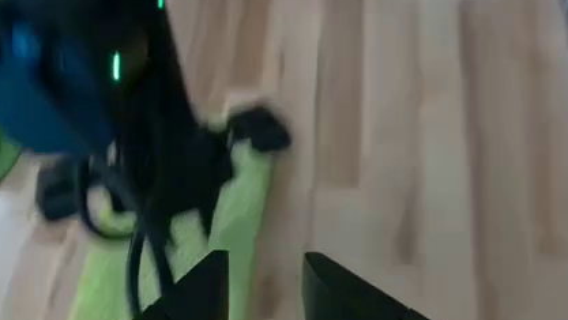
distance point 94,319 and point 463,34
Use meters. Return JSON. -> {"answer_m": 0.431}
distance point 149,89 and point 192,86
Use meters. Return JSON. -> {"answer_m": 0.273}
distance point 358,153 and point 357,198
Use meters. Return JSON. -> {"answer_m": 0.043}
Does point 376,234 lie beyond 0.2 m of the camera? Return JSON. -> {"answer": true}
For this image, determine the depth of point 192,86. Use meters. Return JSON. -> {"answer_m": 0.456}
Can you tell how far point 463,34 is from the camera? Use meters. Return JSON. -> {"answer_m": 0.455}
